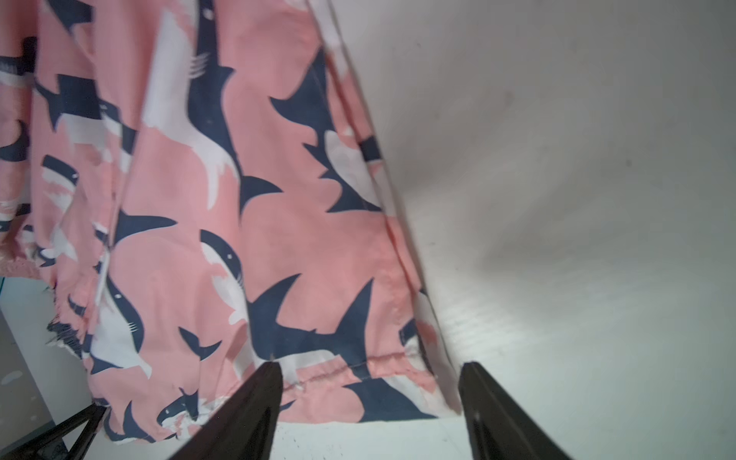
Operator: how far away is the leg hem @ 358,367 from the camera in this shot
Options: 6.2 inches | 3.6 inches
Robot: 6.2 inches
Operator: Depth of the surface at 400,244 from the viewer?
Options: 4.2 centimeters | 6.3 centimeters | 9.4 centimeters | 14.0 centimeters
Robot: 14.0 centimeters
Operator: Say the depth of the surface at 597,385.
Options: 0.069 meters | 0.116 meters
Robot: 0.116 meters
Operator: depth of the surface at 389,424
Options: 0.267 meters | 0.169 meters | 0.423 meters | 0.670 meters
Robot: 0.169 meters
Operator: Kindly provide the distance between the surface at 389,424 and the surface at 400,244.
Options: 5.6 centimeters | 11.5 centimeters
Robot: 11.5 centimeters
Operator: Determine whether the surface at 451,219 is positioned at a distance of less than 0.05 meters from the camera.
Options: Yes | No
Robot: No
